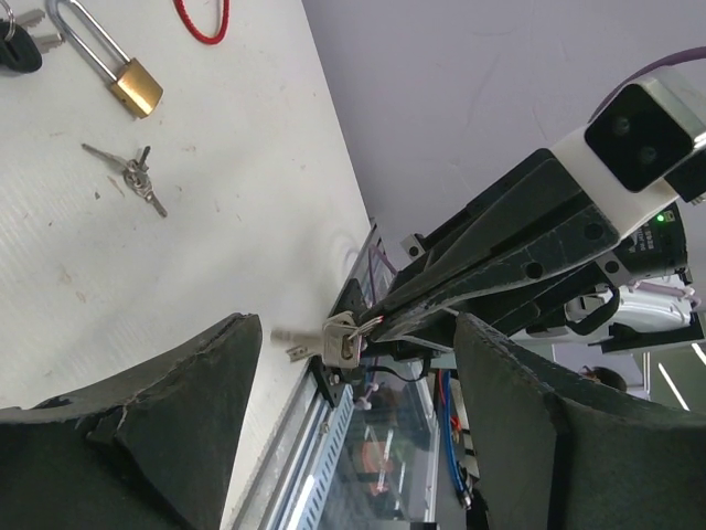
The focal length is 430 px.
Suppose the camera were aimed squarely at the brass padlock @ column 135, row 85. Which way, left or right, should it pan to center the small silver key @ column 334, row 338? Right.
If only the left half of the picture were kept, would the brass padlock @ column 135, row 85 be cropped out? No.
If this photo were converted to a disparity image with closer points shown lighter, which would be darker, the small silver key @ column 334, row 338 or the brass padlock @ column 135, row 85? The brass padlock.
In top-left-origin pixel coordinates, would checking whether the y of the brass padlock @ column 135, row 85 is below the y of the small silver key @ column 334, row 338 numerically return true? Yes.
